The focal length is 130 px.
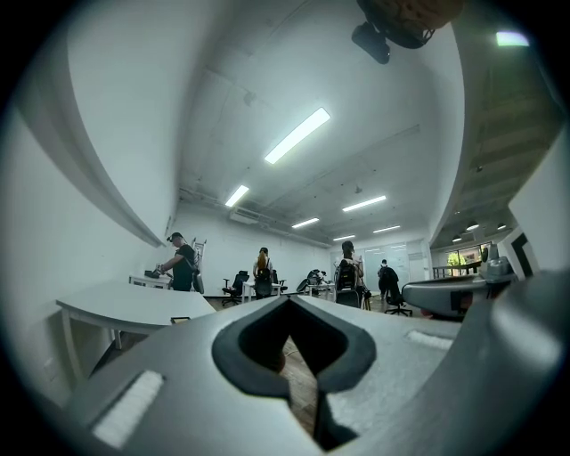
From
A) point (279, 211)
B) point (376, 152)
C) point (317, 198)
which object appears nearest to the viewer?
point (376, 152)

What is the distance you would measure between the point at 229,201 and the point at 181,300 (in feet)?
9.775

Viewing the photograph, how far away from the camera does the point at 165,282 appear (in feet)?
4.744

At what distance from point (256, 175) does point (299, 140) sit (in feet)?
6.025

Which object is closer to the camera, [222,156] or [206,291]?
[222,156]

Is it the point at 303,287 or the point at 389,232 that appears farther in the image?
the point at 389,232

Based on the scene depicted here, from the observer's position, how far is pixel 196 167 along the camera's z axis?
267.9cm

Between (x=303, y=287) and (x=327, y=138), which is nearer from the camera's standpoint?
(x=327, y=138)

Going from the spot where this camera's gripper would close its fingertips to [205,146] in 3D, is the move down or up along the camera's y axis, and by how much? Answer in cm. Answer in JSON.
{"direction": "up", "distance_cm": 169.2}

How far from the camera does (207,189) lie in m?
3.693

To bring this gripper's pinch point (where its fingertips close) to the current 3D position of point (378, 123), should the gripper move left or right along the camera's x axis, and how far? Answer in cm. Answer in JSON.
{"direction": "right", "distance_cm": 161.7}

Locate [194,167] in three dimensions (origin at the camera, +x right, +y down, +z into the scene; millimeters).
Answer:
(-2165, -1468, 2666)

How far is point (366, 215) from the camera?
5.689m

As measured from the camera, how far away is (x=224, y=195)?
4.105 metres

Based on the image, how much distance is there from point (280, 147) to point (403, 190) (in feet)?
14.336

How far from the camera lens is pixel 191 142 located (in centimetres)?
201.7

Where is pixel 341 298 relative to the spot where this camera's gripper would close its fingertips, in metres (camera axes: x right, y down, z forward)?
(0.740, 0.879, 1.501)

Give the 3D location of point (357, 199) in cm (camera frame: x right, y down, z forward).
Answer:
(254.8, -108.5, 437.5)

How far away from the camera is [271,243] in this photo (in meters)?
5.850

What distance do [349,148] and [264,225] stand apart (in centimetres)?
392.9

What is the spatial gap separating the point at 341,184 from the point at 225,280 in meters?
4.439

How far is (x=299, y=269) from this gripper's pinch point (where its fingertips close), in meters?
6.733

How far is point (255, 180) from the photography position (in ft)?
11.367

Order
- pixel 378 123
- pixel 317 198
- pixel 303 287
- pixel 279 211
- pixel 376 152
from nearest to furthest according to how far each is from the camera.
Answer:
pixel 378 123 < pixel 376 152 < pixel 303 287 < pixel 317 198 < pixel 279 211

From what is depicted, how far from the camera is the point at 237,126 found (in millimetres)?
1935

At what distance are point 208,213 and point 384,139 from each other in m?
5.376

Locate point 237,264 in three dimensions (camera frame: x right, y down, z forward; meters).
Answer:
(-1.751, 1.253, 4.615)
